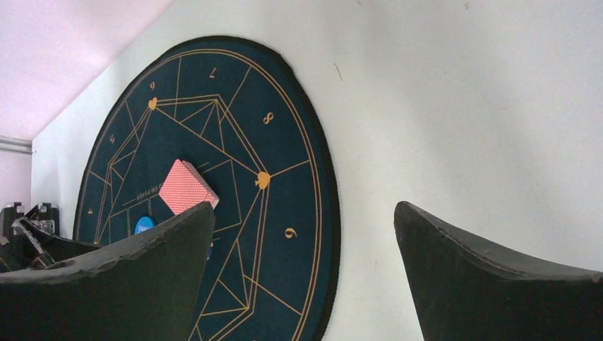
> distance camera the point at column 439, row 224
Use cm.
about 11 centimetres
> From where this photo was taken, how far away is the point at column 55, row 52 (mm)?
about 594 millimetres
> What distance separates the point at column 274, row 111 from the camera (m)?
about 0.39 metres
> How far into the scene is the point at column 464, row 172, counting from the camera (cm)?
about 27 centimetres
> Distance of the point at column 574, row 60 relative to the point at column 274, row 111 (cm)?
about 29 centimetres
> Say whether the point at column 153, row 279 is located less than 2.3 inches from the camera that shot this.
no
